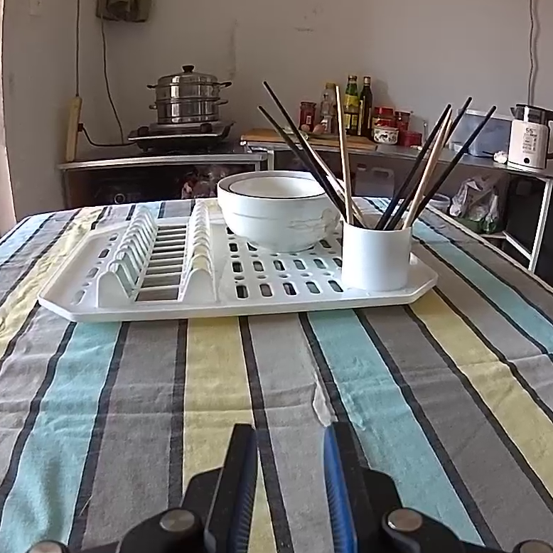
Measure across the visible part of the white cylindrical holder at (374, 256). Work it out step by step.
True size ~ 6.5 cm
Edges: (342, 257), (409, 260)
Apparent size = sqrt((409 - 342)**2 + (260 - 257)**2) = 67 px
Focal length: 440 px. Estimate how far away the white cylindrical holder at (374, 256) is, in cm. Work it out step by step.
Distance from the camera = focal length * true size / apparent size = 440 * 6.5 / 67 = 42.7 cm
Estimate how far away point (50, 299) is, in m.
0.373
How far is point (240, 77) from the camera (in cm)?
160.8
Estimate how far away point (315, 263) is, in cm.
49.0
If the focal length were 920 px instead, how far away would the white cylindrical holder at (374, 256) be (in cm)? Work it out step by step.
Distance from the camera = focal length * true size / apparent size = 920 * 6.5 / 67 = 89.3 cm
